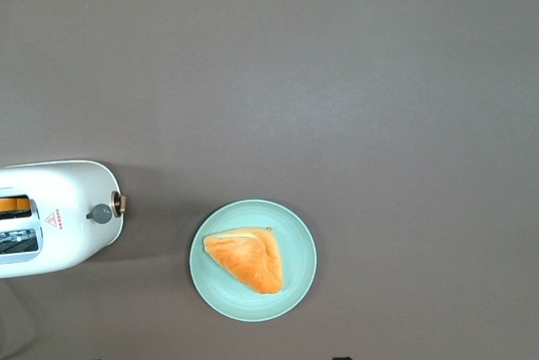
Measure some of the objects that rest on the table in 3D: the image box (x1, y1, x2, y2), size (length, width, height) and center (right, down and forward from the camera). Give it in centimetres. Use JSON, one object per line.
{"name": "light green plate", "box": [189, 200, 317, 322], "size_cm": [19.7, 19.4, 1.5], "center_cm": [-2.6, 13.0, 61.1]}

